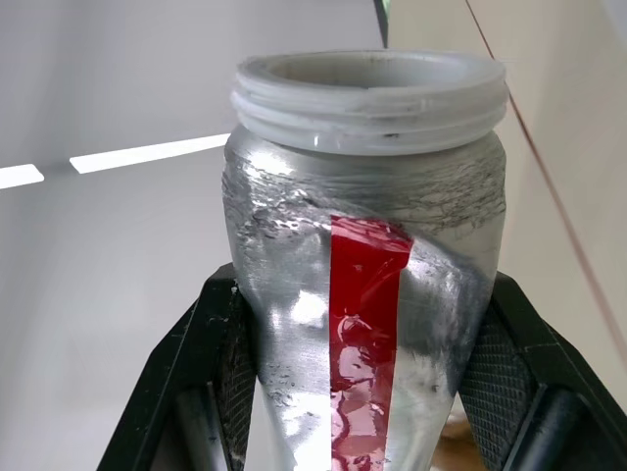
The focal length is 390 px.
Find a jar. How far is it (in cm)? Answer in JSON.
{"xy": [367, 246], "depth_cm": 5.6}
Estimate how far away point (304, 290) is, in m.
0.062
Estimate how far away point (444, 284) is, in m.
0.061
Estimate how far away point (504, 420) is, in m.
0.063
